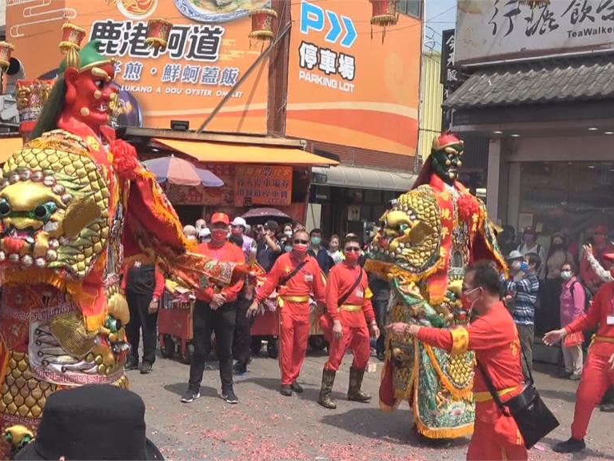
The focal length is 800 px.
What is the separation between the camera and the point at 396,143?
66.9 feet

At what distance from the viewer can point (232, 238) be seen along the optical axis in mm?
9814

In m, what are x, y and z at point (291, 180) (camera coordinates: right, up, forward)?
(-0.30, 0.97, 15.61)

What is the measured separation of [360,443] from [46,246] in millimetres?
3918

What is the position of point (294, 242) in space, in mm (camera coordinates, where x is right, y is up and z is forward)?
(-133, -133, 8595)

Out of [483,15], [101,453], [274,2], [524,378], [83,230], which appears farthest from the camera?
[274,2]

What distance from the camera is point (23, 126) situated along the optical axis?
270 inches

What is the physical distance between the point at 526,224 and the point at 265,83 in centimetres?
754

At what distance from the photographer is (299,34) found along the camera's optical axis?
17101mm

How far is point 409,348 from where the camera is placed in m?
6.69

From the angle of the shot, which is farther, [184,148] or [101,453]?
[184,148]

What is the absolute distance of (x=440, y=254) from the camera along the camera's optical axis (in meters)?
6.55

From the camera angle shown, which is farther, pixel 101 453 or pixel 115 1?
pixel 115 1

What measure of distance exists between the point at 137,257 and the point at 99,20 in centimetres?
1431

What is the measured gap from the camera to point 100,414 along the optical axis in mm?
2280

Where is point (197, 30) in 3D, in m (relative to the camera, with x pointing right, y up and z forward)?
(-2.35, 4.27, 17.11)

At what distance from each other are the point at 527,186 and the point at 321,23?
26.5 ft

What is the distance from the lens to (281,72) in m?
17.1

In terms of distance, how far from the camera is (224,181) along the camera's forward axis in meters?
15.3

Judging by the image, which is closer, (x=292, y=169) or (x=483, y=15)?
(x=483, y=15)

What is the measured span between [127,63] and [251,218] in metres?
4.97

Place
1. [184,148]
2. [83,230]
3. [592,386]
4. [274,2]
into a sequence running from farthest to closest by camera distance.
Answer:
1. [274,2]
2. [184,148]
3. [592,386]
4. [83,230]

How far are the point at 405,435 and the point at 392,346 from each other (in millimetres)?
805
